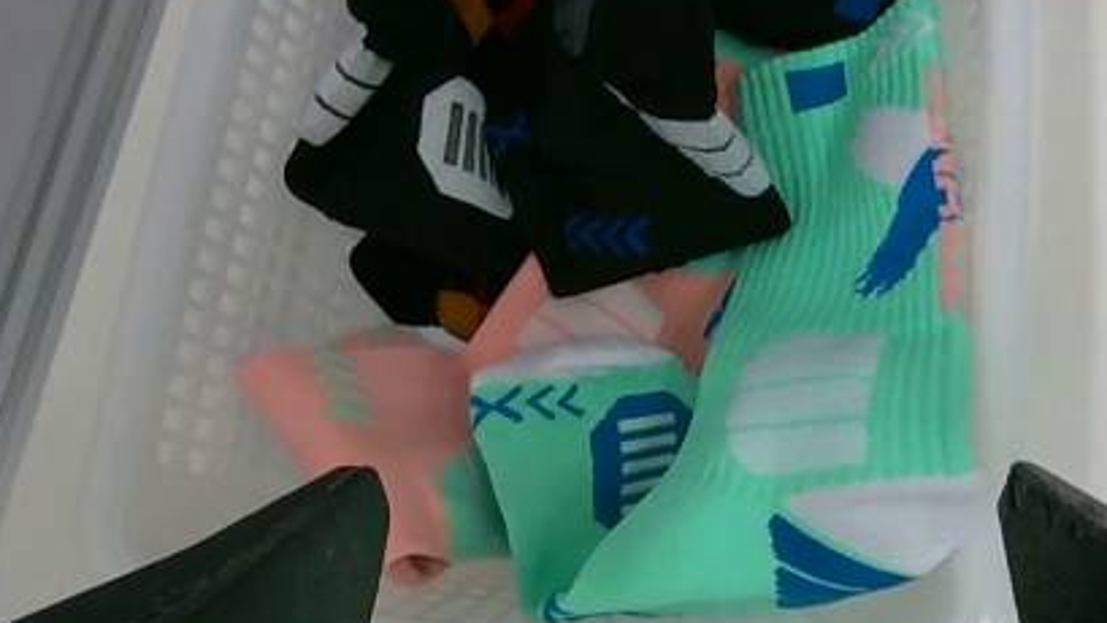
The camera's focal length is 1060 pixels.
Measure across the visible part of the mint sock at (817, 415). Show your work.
Real span ≈ 18.1 cm
Opposite edges: (749, 607), (941, 71)
Apparent span = √((941 − 749)² + (607 − 71)²) = 569 px
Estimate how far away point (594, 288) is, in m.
0.375
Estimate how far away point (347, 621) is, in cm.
13.6
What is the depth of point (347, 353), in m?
0.354
